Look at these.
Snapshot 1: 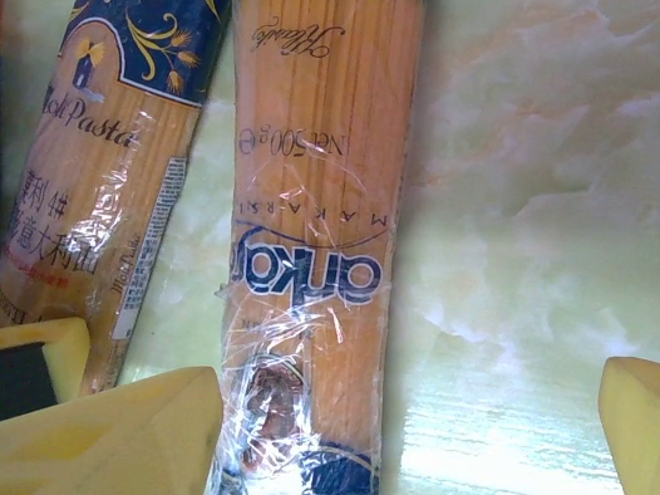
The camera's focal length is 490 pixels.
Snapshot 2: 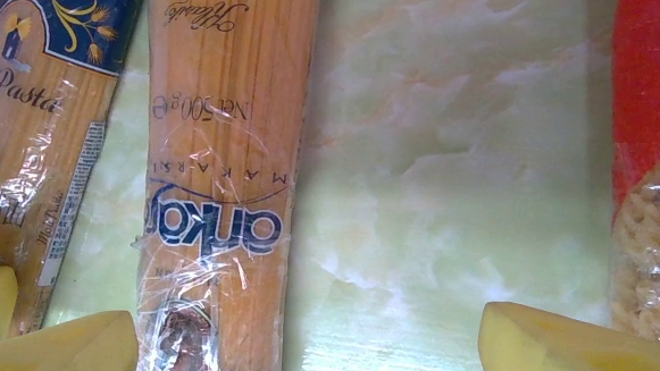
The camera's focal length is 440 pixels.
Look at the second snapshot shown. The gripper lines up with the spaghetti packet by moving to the left.
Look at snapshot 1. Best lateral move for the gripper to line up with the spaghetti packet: left.
